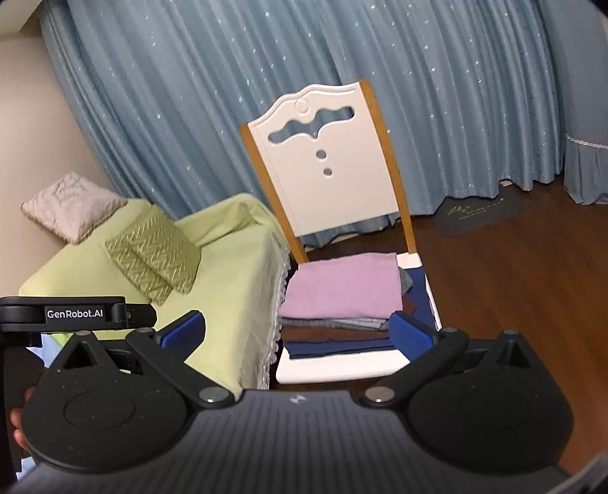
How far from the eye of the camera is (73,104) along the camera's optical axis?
1.148m

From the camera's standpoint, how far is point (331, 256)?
1.693 meters

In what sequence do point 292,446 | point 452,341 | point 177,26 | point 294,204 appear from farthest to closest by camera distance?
point 177,26
point 294,204
point 452,341
point 292,446

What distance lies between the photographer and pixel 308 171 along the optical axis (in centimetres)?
77.2

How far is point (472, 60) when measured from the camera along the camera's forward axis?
1.053 metres

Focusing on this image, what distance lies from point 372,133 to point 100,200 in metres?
1.284

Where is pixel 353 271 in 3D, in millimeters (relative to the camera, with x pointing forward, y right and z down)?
(661, 133, 58)

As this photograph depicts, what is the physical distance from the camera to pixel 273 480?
35 mm

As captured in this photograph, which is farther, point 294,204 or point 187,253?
point 187,253

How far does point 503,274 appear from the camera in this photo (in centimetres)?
102.9

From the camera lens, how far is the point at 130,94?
1.274 m

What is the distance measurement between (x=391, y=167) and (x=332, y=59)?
811 mm

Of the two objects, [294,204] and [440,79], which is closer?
[294,204]

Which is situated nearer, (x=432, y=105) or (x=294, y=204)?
(x=294, y=204)

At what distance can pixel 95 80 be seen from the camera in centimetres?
115.4

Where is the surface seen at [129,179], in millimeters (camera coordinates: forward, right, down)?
(1483, -1025, -411)

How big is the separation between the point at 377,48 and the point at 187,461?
4.932ft

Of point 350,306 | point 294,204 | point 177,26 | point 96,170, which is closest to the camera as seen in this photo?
point 350,306

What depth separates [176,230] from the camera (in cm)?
133.7

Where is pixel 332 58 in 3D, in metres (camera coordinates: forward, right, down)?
(1.136, 0.167, -0.899)

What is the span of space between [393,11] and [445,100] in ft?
1.825

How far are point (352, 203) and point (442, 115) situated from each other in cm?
100.4

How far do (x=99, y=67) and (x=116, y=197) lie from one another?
82.4 cm
